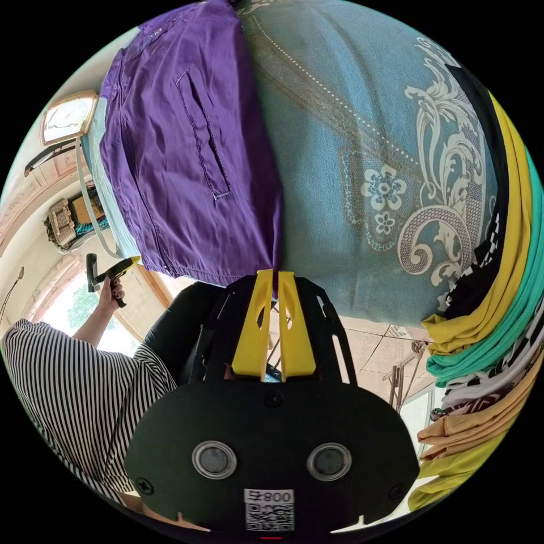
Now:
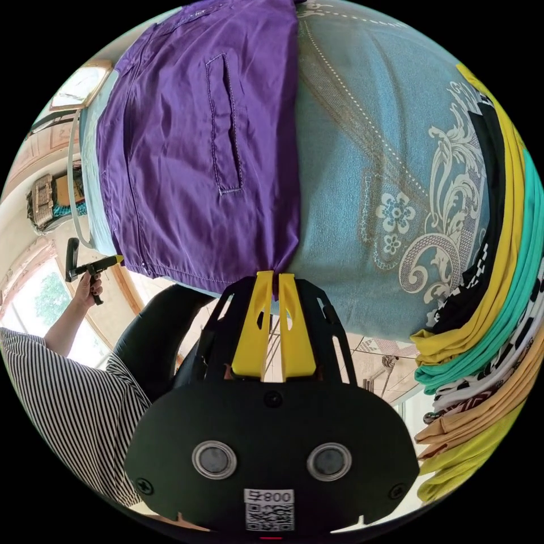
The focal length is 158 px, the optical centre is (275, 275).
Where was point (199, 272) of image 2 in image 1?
[211, 269]
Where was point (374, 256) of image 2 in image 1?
[367, 238]
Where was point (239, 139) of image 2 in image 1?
[218, 147]
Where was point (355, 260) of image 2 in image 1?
[347, 244]
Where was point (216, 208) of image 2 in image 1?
[214, 211]
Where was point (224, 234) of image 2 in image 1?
[225, 234]
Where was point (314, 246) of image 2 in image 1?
[305, 234]
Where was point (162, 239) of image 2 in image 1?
[178, 243]
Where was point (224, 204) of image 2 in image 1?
[220, 207]
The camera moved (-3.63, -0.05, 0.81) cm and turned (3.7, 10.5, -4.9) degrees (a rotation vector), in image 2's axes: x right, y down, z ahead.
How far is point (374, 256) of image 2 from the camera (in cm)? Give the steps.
In image 1: (367, 238)
Lens distortion: too large to triangulate
Depth ≈ 14.2 cm
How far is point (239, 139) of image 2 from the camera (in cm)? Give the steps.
In image 1: (218, 147)
Lens distortion: too large to triangulate
Depth ≈ 11.6 cm
